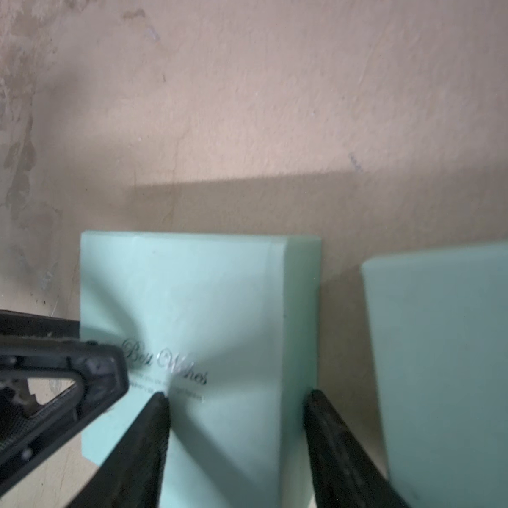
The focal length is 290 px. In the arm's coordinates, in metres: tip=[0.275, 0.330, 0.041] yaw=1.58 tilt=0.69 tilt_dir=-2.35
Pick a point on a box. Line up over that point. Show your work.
Box: pixel (185, 308)
Going straight down, the gripper lands at: (236, 415)
Gap right in the picture ≈ -0.013 m
Gap up in the picture ≈ 0.033 m
Picture right, in the arm's axes = (cos(yaw), sin(yaw)) = (cos(1.58), sin(1.58)) = (-0.009, 1.000)
Picture up, in the arm's axes = (-sin(yaw), cos(yaw)) = (-1.000, -0.009)
Move = gap right × picture right + gap up × picture up = -0.013 × (-0.009, 1.000) + 0.033 × (-1.000, -0.009) = (-0.033, -0.013) m
New position = tip + move = (0.275, 0.330) + (-0.033, -0.013) = (0.242, 0.317) m
Length of the move = √((-0.033)² + (-0.013)²) = 0.035 m
Lined up before the move (within 0.02 m)? 0.035 ≥ 0.02, so no
